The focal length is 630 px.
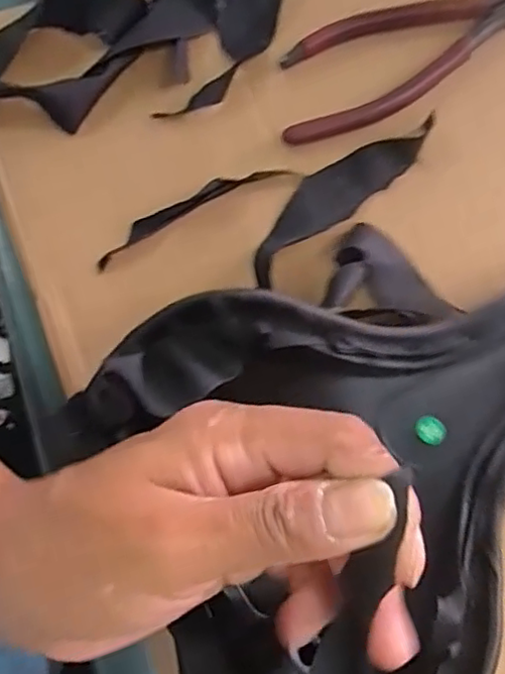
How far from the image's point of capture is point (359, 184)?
299mm

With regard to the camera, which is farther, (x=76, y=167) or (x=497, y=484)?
(x=76, y=167)

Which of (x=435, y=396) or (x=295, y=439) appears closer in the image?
(x=295, y=439)

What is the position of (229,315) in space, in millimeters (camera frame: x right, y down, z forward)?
(-7, -7, 222)

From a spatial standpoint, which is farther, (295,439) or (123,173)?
(123,173)

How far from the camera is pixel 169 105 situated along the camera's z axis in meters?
0.317

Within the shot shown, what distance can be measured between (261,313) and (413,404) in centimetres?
7.0

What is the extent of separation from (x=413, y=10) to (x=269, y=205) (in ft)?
0.411

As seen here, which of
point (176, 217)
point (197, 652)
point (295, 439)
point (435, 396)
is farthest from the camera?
point (176, 217)

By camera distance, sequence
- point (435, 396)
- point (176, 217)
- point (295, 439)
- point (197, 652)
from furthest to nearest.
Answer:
1. point (176, 217)
2. point (435, 396)
3. point (197, 652)
4. point (295, 439)

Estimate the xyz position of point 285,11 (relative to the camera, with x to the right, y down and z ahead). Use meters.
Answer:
(0.018, -0.162, 0.322)

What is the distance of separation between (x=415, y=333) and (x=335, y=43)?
0.168 meters

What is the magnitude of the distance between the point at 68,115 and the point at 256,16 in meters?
0.106

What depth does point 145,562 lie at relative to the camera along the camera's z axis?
0.148 metres

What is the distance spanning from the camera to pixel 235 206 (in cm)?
30.2

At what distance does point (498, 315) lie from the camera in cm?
24.3

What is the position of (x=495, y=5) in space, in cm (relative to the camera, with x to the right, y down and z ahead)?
(12.4, -16.6, 31.6)

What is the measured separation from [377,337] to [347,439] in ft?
0.266

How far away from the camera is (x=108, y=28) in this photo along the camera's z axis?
32.2cm

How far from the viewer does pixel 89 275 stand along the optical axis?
0.976 ft

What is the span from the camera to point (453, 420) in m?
0.236

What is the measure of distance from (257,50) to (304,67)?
0.083 feet

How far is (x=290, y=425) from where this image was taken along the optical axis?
16.8 centimetres
